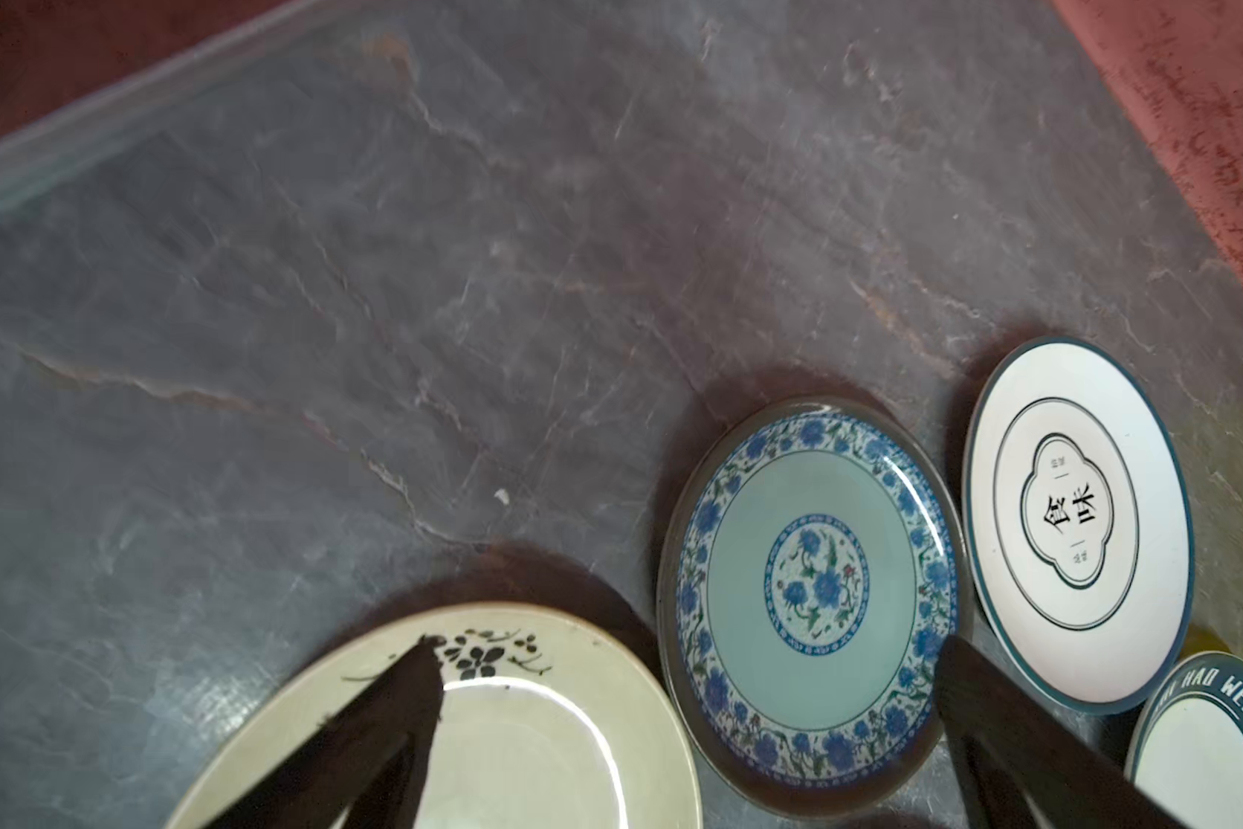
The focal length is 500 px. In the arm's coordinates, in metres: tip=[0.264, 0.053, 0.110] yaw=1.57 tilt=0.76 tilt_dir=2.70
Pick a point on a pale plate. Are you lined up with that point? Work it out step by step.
Pale plate: at (562, 745)
Spot straight below the gripper: (585, 579)
Error right in the image ≈ -0.007 m
Error up in the image ≈ -0.049 m
Image right, in the arm's axes = (cos(yaw), sin(yaw)) = (cos(1.57), sin(1.57)) = (0.001, 1.000)
Image up, in the arm's axes = (-sin(yaw), cos(yaw)) = (-1.000, 0.001)
Move = error right * image right + error up * image up = -0.007 * (0.001, 1.000) + (-0.049) * (-1.000, 0.001) = (0.049, -0.007) m
New position = tip + move = (0.264, 0.053) + (0.049, -0.007) = (0.313, 0.046) m
Length of the move = sqrt(0.049^2 + (-0.007)^2) = 0.049 m
Lined up (within 0.02 m)? 0.049 >= 0.02, so no
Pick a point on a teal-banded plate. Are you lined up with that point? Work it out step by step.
Teal-banded plate: at (809, 568)
Spot straight below the gripper: (585, 579)
Error right in the image ≈ 0.100 m
Error up in the image ≈ -0.001 m
Image right, in the arm's axes = (cos(yaw), sin(yaw)) = (cos(1.57), sin(1.57)) = (0.001, 1.000)
Image up, in the arm's axes = (-sin(yaw), cos(yaw)) = (-1.000, 0.001)
Move = error right * image right + error up * image up = 0.100 * (0.001, 1.000) + (-0.001) * (-1.000, 0.001) = (0.001, 0.100) m
New position = tip + move = (0.264, 0.053) + (0.001, 0.100) = (0.265, 0.153) m
Length of the move = sqrt(0.001^2 + 0.100^2) = 0.100 m
Lined up (within 0.02 m)? 0.100 >= 0.02, so no
